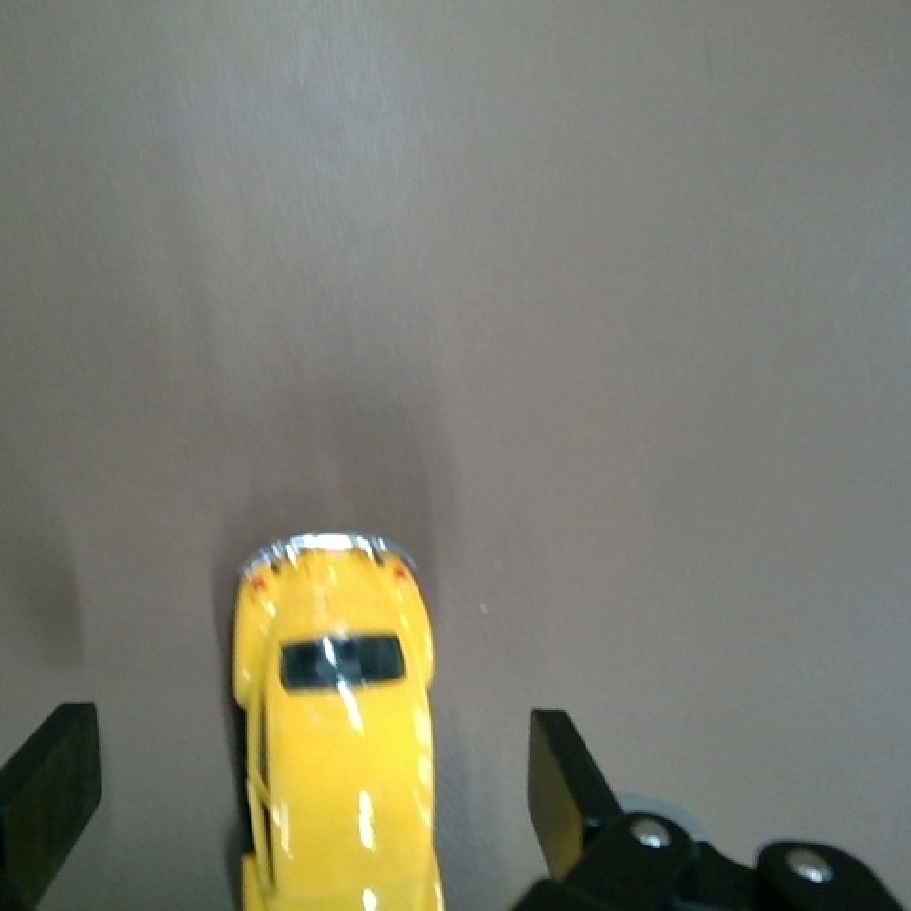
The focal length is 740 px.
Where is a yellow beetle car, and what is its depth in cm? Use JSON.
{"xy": [333, 634], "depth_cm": 15.3}
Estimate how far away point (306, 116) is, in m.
0.180
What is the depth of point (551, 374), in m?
0.194
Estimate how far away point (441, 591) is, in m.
0.190
